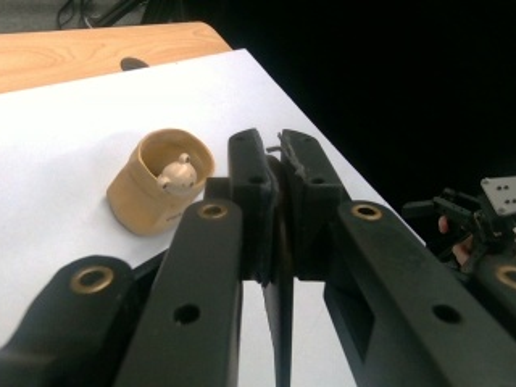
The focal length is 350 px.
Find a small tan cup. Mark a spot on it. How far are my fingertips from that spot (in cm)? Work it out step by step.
Where the fingertips would meet: pixel (262, 178), depth ≈ 10.8 cm
Small tan cup: pixel (157, 184), depth ≈ 27.2 cm
Forward = object depth - fingertip depth = 27.2 - 10.8 = 16.4 cm
Right of the fingertips ≈ -7.4 cm
Down from the fingertips ≈ -0.2 cm
Straight-line distance = √(forward² + right² + down²) = √(16.4² + (-7.4)² + (-0.2)²) = 18.0 cm
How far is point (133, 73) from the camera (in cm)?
45.8
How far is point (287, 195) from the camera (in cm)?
9.9
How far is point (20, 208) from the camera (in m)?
0.292
